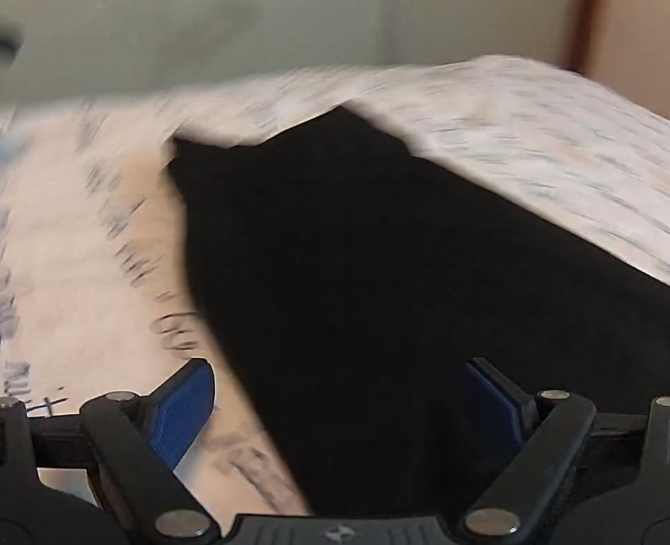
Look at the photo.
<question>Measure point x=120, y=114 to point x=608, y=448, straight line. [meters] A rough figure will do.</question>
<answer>Looks like 0.40 meters.</answer>
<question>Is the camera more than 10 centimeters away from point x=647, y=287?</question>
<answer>yes</answer>
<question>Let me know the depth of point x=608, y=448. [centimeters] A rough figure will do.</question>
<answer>Its depth is about 8 centimeters.</answer>
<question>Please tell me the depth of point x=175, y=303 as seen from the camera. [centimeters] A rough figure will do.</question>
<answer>Depth: 22 centimeters.</answer>
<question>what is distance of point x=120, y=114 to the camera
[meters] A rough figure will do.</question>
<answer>Depth: 0.38 meters.</answer>
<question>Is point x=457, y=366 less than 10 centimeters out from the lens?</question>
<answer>no</answer>
